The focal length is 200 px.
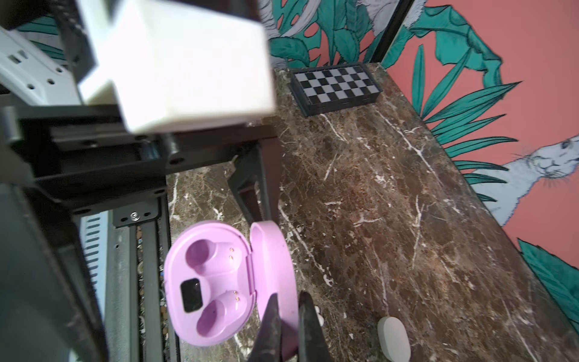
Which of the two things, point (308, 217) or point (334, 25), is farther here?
point (334, 25)

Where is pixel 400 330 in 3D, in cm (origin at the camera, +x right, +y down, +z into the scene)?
(18.6, 21.7, 33.1)

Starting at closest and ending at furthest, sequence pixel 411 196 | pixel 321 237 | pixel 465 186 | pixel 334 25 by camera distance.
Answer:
pixel 321 237 → pixel 411 196 → pixel 465 186 → pixel 334 25

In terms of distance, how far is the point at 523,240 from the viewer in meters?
0.483

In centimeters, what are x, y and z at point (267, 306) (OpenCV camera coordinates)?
(-0.8, 4.4, 8.1)

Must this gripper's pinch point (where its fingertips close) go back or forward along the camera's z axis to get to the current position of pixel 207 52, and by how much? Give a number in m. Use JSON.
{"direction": "back", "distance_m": 0.043}

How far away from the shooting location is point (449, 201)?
497 mm

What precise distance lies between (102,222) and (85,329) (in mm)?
358

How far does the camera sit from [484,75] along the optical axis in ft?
1.607

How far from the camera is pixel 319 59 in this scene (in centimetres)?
69.2

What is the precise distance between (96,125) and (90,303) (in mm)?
73

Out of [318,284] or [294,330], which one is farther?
[318,284]

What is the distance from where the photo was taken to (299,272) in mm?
368

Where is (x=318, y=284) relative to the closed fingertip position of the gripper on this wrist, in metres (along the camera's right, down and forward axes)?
(0.056, 0.112, 0.270)

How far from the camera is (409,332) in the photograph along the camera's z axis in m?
0.355

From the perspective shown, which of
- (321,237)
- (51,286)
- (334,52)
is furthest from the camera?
(334,52)

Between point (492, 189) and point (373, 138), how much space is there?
1.055 ft

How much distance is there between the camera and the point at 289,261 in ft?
0.268

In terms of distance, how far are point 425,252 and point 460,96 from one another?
41.2 cm

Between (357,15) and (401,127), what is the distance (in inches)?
13.49

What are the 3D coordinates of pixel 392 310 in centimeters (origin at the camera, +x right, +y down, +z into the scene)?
(18.9, 20.6, 36.6)

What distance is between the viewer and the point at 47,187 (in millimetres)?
93

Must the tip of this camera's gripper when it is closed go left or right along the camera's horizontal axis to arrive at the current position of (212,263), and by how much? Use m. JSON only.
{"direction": "left", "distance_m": 0.036}

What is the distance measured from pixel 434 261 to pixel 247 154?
18.29 inches

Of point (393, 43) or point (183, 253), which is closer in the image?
point (183, 253)

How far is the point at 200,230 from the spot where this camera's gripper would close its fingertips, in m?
0.051

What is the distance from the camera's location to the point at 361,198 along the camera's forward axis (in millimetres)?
459
